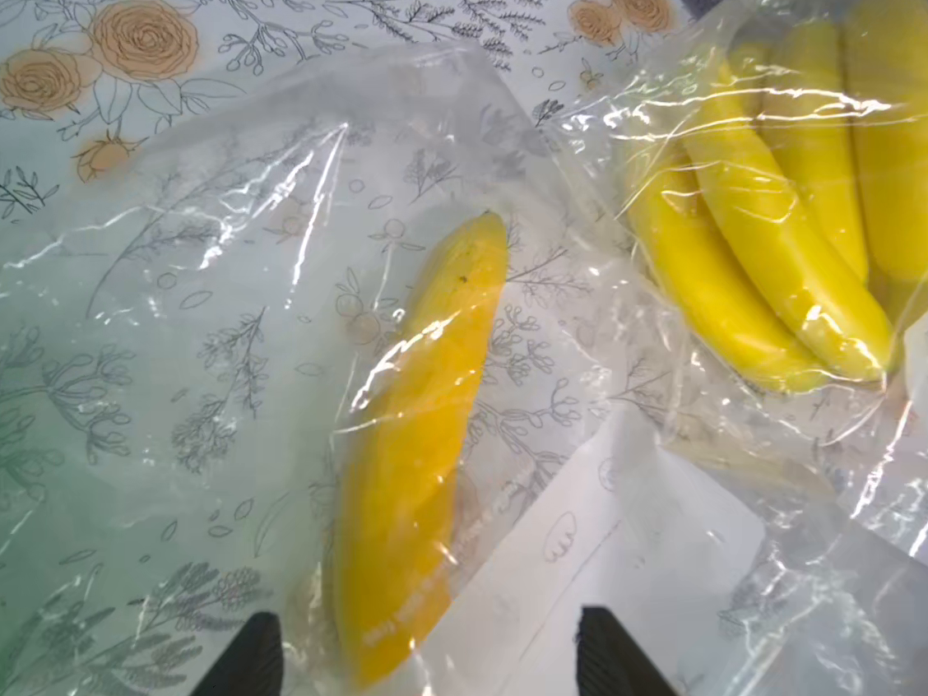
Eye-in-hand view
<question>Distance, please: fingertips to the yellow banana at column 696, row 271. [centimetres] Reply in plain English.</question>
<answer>The yellow banana at column 696, row 271 lies roughly 17.9 centimetres from the fingertips.</answer>
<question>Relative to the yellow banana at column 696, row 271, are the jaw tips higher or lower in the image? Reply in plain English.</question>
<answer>In the image, the jaw tips appear lower than the yellow banana at column 696, row 271.</answer>
